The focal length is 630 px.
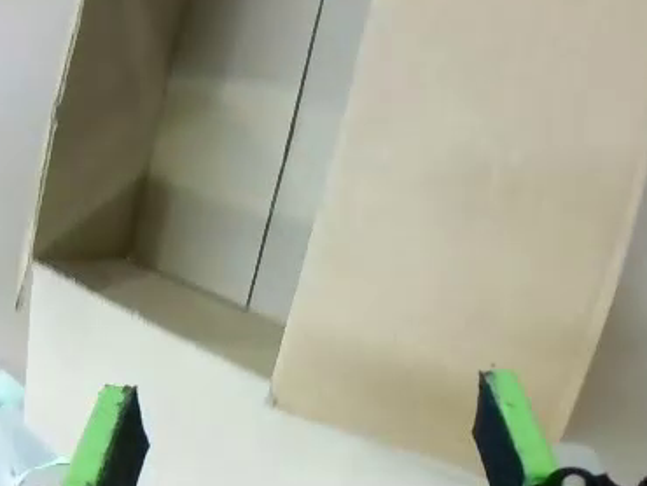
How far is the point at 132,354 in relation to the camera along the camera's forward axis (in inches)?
14.38

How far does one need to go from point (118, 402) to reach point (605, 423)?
0.978 ft

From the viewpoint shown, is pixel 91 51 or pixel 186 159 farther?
pixel 186 159

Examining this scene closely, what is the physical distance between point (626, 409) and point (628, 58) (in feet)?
0.66

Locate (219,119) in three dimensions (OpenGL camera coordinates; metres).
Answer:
(-0.074, 0.088, -0.444)

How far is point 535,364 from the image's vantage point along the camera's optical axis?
0.24m

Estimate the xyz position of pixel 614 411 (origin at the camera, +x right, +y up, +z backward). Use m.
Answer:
(0.166, -0.096, -0.328)

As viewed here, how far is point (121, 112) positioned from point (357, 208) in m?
0.26

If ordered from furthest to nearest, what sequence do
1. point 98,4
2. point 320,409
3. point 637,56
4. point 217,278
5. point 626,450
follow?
point 217,278 → point 98,4 → point 626,450 → point 320,409 → point 637,56

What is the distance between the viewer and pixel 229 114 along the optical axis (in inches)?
17.32

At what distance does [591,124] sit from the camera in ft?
0.75

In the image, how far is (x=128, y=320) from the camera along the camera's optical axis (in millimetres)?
364

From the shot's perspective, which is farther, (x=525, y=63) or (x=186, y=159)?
(x=186, y=159)

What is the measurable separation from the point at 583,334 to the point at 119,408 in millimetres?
186

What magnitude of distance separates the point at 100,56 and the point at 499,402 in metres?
0.37

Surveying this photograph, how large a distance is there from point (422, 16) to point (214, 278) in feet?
0.88

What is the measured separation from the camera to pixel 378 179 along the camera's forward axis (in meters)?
0.25

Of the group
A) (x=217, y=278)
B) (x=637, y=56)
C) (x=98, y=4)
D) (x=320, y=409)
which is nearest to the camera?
(x=637, y=56)

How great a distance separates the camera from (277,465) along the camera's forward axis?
319mm

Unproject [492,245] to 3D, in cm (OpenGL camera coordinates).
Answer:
(6.6, -0.1, -24.3)

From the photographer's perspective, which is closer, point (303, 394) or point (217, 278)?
point (303, 394)

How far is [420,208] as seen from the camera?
24.6cm

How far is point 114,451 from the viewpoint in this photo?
113mm
